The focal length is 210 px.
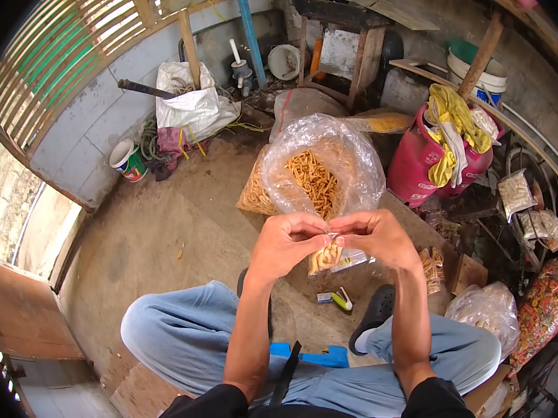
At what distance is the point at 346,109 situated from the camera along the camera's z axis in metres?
0.91

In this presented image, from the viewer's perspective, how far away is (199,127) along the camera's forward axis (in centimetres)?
98.3

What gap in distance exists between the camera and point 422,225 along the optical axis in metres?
0.74

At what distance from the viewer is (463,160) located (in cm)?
47.2

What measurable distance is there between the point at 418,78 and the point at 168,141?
1285 millimetres

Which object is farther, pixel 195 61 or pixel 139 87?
pixel 195 61

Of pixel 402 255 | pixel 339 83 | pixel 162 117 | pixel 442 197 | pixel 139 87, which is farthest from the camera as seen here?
pixel 339 83

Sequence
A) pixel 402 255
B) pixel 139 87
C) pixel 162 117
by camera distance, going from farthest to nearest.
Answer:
pixel 162 117, pixel 139 87, pixel 402 255

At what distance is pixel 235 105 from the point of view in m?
1.11

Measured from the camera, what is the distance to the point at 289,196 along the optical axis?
59.2 cm

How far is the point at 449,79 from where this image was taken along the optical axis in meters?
0.57

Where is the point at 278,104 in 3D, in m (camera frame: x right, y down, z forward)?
(-0.004, -0.466, 0.878)

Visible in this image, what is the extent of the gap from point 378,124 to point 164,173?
3.238 feet

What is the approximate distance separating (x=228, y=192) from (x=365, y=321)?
2.450ft

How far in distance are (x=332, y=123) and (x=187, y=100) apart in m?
0.64

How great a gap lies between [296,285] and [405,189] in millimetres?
552

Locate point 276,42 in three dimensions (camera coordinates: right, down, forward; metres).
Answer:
(-0.031, -1.283, 1.279)

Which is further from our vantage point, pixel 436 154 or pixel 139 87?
pixel 139 87

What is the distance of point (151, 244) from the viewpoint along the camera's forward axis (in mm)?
858

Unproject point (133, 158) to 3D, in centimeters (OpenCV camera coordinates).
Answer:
(-76.1, -27.2, 90.9)

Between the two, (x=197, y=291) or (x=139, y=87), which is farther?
(x=139, y=87)

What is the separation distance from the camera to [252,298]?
278 millimetres

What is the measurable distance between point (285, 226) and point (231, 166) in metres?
0.74
